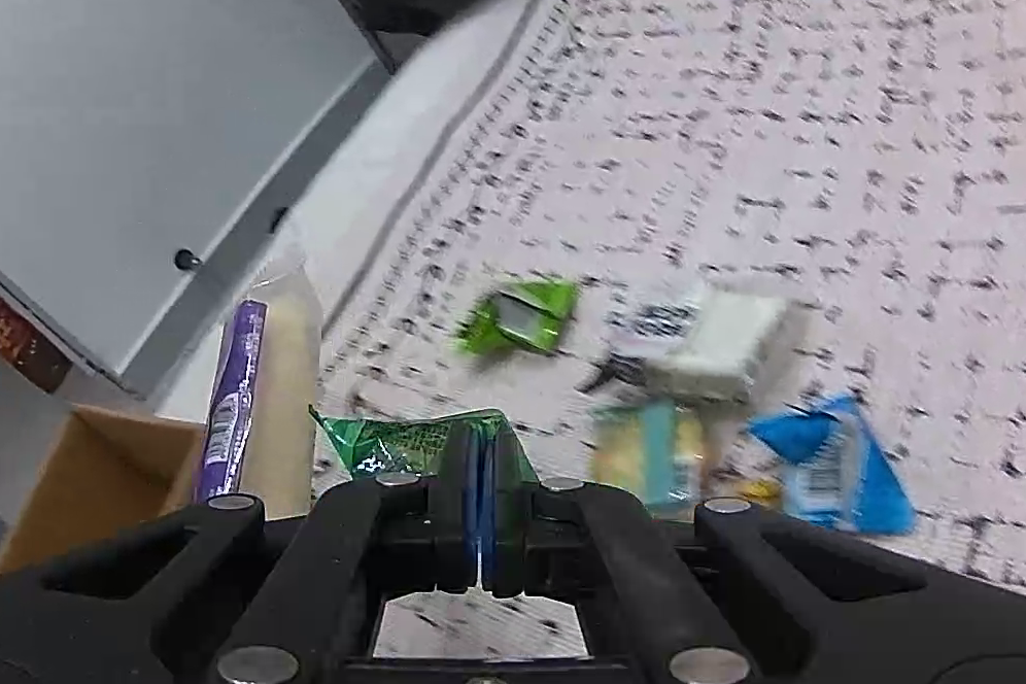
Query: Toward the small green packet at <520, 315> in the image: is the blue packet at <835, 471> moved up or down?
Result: Up
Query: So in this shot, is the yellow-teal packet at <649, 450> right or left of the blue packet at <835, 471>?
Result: Left
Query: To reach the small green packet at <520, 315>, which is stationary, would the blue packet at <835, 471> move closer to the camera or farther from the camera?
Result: Farther
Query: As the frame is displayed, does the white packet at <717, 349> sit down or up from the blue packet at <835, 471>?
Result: Up
